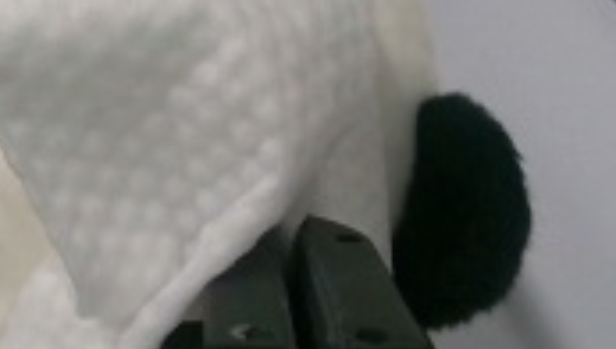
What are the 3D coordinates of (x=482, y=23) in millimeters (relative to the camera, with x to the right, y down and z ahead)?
(55, -48, 262)

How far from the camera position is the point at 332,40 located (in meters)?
0.106

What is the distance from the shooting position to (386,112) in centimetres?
13.1

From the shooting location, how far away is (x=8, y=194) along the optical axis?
10.1 cm

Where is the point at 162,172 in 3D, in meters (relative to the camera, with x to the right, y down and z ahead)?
(-0.018, 0.000, 0.094)

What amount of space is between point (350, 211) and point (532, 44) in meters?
0.154

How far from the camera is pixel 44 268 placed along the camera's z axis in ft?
0.328

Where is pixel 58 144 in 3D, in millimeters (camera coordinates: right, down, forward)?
(-30, -4, 90)

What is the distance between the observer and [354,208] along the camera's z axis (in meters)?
0.121

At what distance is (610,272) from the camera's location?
20.1 centimetres

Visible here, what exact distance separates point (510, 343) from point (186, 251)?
118 mm

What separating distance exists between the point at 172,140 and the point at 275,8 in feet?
0.070

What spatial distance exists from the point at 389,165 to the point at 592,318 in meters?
0.085

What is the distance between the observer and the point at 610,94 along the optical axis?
23.9 cm

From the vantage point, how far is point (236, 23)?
0.311 feet

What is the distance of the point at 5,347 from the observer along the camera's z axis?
96mm
